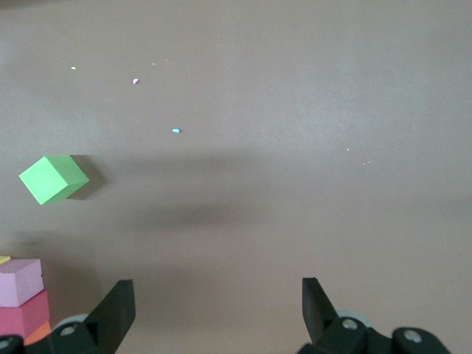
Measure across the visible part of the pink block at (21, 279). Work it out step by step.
Real size ≈ 8.1 cm
Endpoints: (21, 259), (21, 304)
Size in pixels = 304 − 259 = 45 px
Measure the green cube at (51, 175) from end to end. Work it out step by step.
Real size ≈ 7.5 cm
Endpoints: (40, 160), (67, 196)
Size in pixels = √((67 − 40)² + (196 − 160)²) = 45 px
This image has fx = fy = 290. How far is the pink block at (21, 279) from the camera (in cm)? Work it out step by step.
Depth = focal length × real size / size in pixels = 290 × 8.1 / 45 = 52.2 cm
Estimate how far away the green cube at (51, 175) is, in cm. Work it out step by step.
Depth = focal length × real size / size in pixels = 290 × 7.5 / 45 = 48.3 cm
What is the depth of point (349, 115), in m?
0.462
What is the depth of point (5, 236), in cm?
53.9
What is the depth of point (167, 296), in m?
0.527
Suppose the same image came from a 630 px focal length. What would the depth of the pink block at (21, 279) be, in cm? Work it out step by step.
Depth = focal length × real size / size in pixels = 630 × 8.1 / 45 = 113.4 cm
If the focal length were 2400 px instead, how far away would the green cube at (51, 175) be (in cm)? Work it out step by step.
Depth = focal length × real size / size in pixels = 2400 × 7.5 / 45 = 400.0 cm
